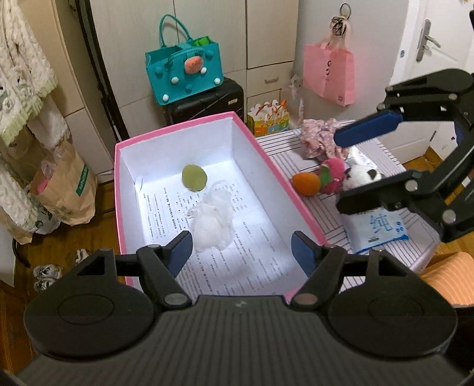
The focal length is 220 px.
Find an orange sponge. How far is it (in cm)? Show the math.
Position in the image: (307, 184)
Edges: (305, 172), (305, 195)
Size in the image = 195 - 172 = 23 px
True size ≈ 3.9 cm
Distance = focal length × true size / size in the image = 220 × 3.9 / 23 = 37.3 cm
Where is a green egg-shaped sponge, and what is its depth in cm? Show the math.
Position in the image: (195, 177)
Edges: (194, 164), (194, 191)
Size in the image = 191 - 164 = 27 px
True size ≈ 4.5 cm
Distance = focal length × true size / size in the image = 220 × 4.5 / 27 = 36.7 cm
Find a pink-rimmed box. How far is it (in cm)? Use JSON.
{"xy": [150, 161], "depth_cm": 35.8}
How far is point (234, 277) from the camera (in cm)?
28.7
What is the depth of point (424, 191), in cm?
8.0
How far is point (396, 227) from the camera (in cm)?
30.5
